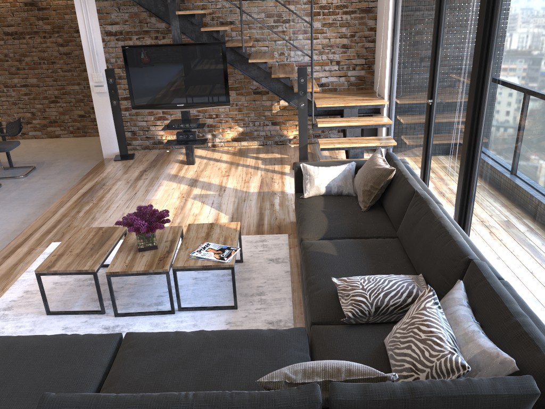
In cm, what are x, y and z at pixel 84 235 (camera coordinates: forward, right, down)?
(352, -140, 18)

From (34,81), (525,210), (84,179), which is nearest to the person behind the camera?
(525,210)

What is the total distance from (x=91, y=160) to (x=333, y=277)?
562 cm

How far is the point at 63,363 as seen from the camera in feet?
7.27

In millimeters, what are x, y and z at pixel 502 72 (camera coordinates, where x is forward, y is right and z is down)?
(2998, 1463, -883)

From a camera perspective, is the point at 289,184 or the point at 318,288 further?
the point at 289,184

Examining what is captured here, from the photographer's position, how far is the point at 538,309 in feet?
8.78

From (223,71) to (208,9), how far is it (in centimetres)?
119

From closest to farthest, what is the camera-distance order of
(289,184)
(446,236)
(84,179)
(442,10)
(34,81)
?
1. (446,236)
2. (442,10)
3. (289,184)
4. (84,179)
5. (34,81)

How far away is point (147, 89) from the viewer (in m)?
5.65

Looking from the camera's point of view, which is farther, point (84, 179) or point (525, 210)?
point (84, 179)

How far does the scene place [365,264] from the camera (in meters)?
2.92

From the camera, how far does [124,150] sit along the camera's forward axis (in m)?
6.53

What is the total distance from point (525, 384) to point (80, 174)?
6287mm

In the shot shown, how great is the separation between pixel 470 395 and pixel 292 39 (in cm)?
466

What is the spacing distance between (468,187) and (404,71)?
85.5 inches

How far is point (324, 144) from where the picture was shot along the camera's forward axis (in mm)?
5489

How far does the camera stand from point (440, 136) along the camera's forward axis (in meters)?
4.18

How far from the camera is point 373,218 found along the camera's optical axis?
11.7ft

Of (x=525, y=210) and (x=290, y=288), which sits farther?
(x=290, y=288)

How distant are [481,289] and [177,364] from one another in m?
1.42

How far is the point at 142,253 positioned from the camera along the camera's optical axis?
10.6ft

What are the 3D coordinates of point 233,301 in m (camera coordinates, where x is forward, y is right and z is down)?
(3.27, -0.27, 0.62)
